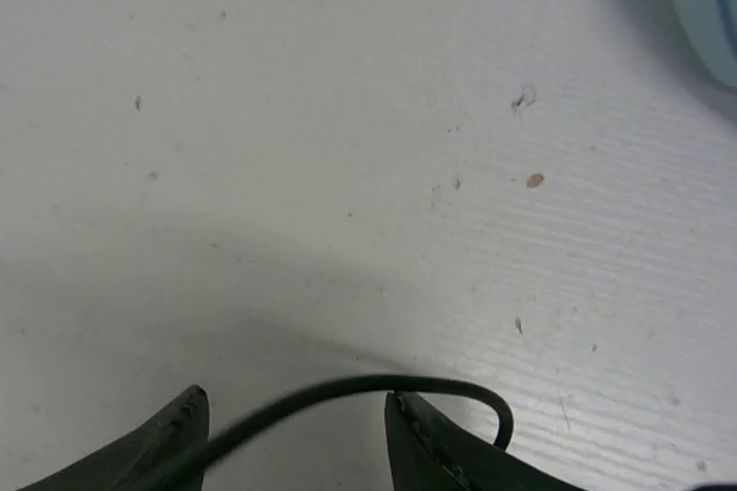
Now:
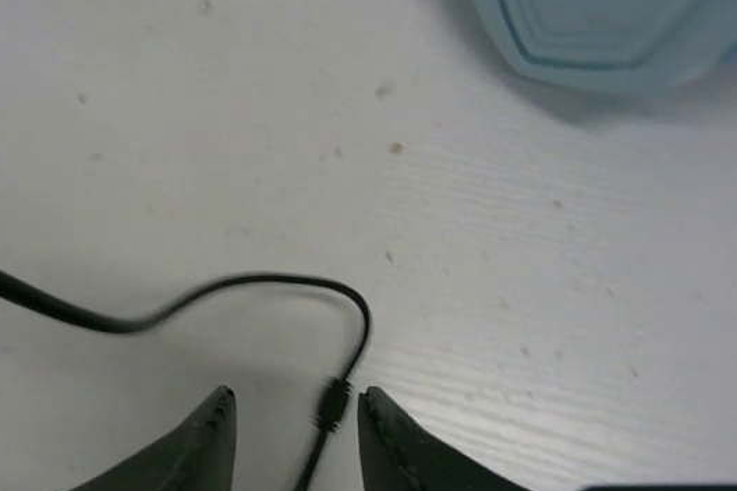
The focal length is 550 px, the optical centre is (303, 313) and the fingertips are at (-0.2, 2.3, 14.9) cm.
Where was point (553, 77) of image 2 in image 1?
out of view
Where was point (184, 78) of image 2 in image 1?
[263, 78]
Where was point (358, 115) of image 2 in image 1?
[487, 133]
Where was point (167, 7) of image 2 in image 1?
out of view
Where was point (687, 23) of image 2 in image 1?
out of view
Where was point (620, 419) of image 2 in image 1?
out of view
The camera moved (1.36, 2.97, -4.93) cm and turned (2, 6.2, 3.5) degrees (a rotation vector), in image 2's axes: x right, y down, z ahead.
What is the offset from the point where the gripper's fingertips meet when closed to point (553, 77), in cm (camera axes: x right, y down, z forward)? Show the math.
Same point in image 1: out of view, so can't triangulate
Estimated depth ~ 21.2 cm
Right of the camera ~ 9.8 cm
Down from the camera ~ -9.2 cm
Offset = (right, down, depth) - fingertips = (9.8, -9.2, 21.2) - (-0.2, 2.3, 14.9) = (10.0, -11.5, 6.3) cm
Would closing now pinch that exact spot? no
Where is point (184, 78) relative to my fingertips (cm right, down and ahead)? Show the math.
Same point in image 1: (263, 78)
Lens distortion: small
Corrected for the turn = (263, 78) rotated by (-2, -6.2, -3.5) degrees = (190, 102)
Parallax in y = 102 - 78 = 24 px
Pixels from centre = 102 - 313 = -211 px
Depth = (focal length * move down - pixels from centre * move ahead) / parallax = (550 * 2.97 - (-211) * (-4.93)) / 24 = (1633.5 - 1040.23) / 24 = 593.27 / 24 = 24.7 cm
Right of the camera = (x - centre x) * depth / focal length = (184 - 303) * 24.7 / 550 = -5.3 cm
Down from the camera = (y - centre y) * depth / focal length = (78 - 313) * 24.7 / 550 = -10.6 cm
Offset = (right, down, depth) - fingertips = (-5.3, -10.6, 24.7) - (-0.2, 2.3, 14.9) = (-5.1, -12.9, 9.8) cm
Would closing now pinch that exact spot? no
